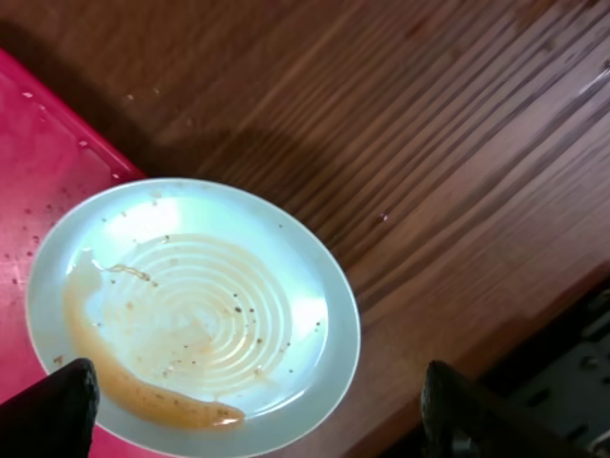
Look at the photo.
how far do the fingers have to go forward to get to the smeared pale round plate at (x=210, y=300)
In the pointing direction, the distance still to close between the jaws and the smeared pale round plate at (x=210, y=300) is 0.135 meters.
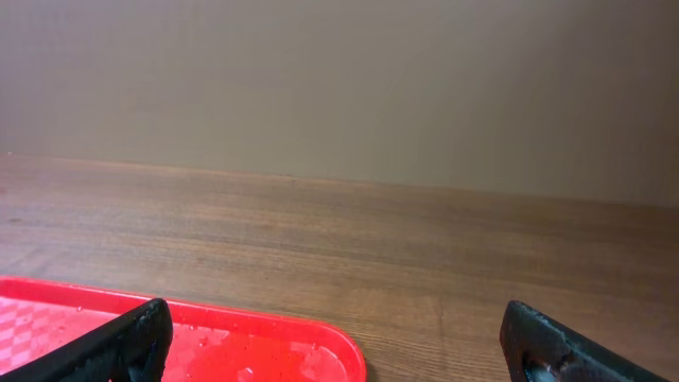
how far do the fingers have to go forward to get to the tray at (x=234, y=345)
In the pointing direction, the distance still to close between the jaws and the tray at (x=234, y=345) is 0.143 meters.
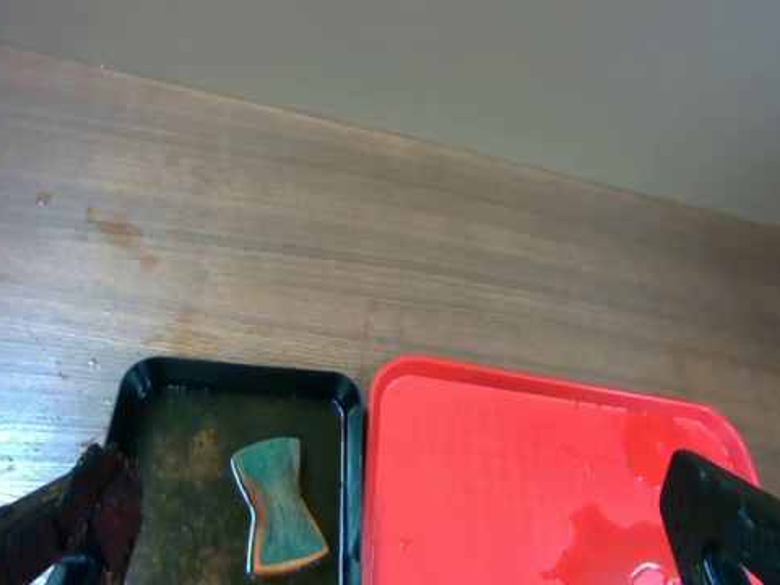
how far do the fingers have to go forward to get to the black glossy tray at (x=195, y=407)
In the pointing direction, the distance still to close between the jaws and the black glossy tray at (x=195, y=407) is 0.278 meters.
